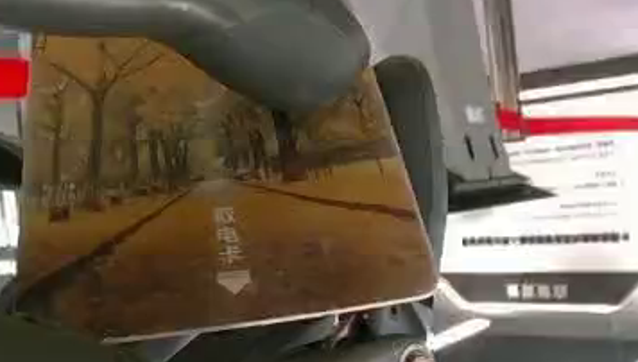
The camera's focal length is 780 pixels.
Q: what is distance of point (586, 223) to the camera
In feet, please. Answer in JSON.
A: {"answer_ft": 24.8}
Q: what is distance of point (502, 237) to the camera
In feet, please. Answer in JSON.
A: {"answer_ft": 26.6}
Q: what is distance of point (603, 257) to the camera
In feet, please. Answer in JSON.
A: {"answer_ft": 24.5}
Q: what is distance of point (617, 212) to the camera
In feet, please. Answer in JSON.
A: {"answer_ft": 24.2}
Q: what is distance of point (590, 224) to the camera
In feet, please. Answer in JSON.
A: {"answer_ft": 24.8}
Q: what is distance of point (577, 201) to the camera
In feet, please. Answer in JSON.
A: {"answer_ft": 25.0}
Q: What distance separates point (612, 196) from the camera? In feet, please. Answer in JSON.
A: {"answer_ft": 24.3}
